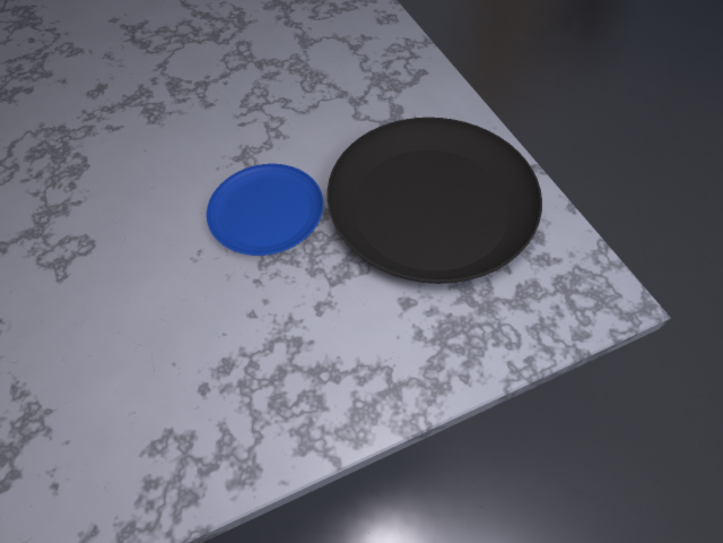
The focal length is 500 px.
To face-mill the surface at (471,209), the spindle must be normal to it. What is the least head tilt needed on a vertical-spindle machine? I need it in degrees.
0

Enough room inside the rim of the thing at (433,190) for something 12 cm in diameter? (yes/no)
Yes.

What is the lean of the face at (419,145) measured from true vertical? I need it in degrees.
62

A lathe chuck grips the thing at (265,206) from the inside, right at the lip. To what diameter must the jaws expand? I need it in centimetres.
13

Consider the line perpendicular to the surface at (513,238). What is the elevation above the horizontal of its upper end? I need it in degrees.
56

